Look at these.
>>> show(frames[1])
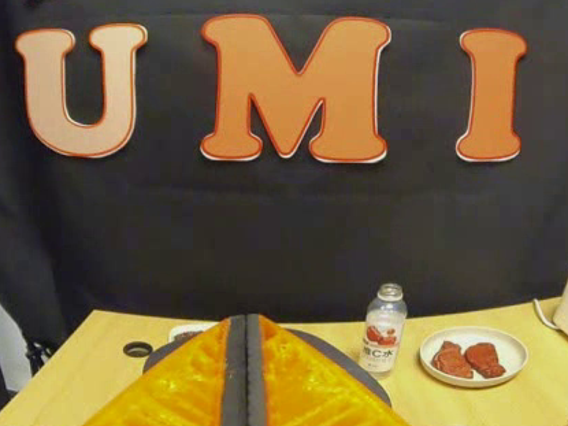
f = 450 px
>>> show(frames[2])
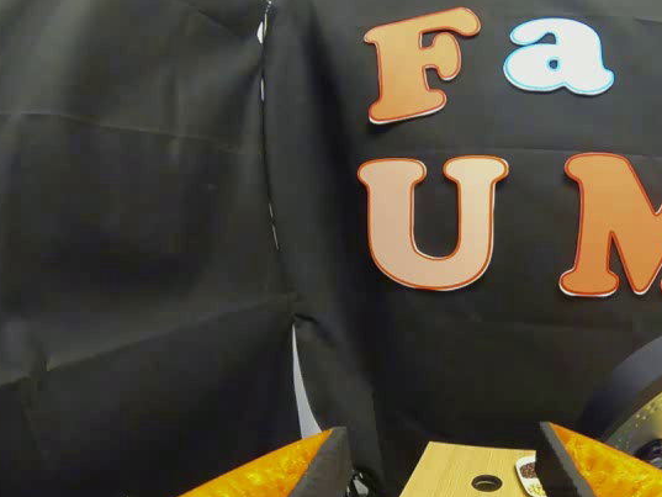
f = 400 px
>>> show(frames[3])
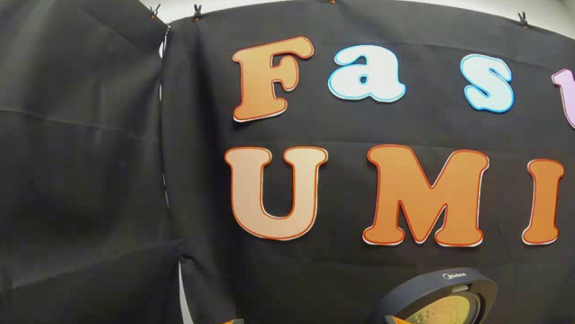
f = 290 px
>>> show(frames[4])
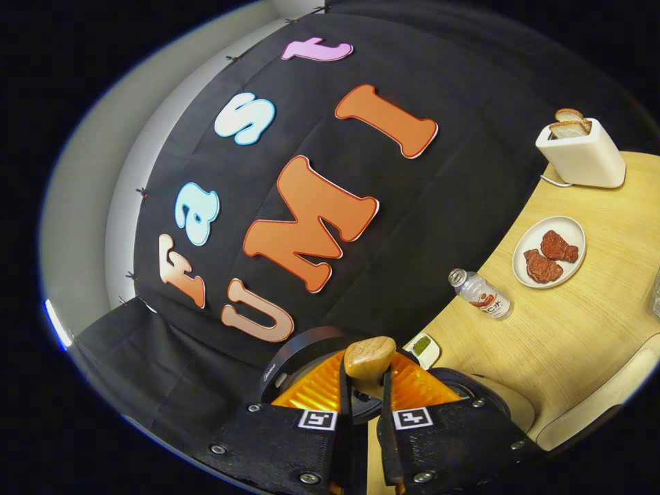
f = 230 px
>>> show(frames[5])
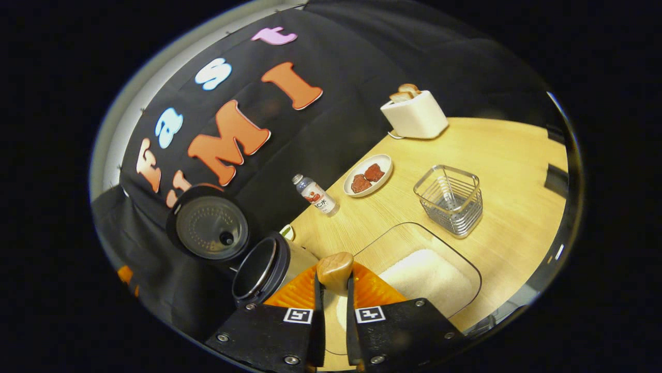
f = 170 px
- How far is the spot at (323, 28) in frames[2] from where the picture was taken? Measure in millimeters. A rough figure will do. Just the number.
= 935
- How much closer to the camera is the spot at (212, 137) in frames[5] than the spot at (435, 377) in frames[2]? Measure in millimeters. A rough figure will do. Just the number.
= 252
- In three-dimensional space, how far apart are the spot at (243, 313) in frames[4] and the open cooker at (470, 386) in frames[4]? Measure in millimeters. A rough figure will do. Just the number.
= 844
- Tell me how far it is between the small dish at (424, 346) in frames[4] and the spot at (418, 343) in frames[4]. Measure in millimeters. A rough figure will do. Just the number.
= 46
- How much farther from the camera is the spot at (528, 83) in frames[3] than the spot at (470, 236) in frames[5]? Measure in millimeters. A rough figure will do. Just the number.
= 518
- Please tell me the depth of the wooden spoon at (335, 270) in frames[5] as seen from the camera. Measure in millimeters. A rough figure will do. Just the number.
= 105
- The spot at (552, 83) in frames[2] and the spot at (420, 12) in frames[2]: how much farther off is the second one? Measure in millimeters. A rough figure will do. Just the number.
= 139
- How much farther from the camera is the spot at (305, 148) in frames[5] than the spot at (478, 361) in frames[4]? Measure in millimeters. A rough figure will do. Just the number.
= 388
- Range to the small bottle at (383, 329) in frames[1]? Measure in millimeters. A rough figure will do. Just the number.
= 669
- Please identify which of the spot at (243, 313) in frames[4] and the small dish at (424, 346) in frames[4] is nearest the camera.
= small dish at (424, 346) in frames[4]
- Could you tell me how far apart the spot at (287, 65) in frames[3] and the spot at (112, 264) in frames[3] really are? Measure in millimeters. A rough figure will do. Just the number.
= 871
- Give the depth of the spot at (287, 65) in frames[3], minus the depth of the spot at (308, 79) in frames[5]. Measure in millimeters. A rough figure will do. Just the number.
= 319
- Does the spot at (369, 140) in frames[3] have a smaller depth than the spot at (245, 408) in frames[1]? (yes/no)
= no
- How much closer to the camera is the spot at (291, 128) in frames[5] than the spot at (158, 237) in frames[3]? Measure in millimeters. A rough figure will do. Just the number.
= 188
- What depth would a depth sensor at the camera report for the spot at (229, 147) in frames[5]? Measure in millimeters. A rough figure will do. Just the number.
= 638
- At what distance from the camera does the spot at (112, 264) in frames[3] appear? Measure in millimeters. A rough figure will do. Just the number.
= 636
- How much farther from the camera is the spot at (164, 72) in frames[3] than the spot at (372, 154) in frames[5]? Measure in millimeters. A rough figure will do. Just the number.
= 284
